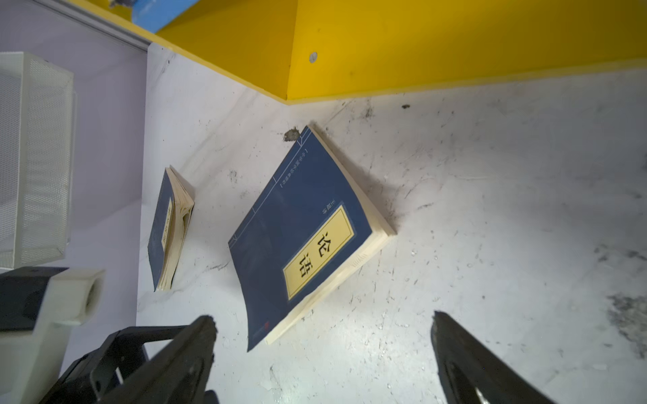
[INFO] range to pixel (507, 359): 0.137 meters.
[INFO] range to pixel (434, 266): 0.163 meters.
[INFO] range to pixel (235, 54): 0.189 meters.
